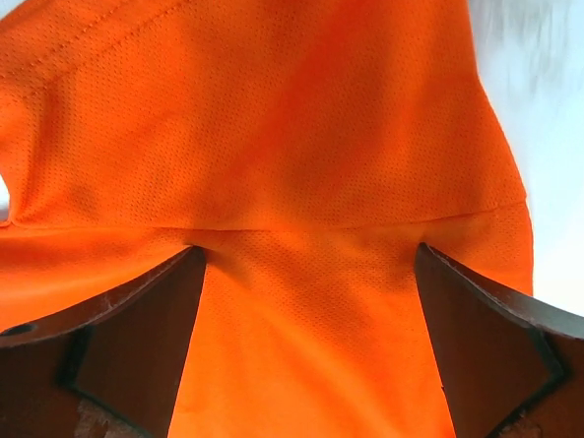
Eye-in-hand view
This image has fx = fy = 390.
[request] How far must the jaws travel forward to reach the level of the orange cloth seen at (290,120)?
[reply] Estimated 23 millimetres.
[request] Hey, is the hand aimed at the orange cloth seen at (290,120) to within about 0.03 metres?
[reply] No
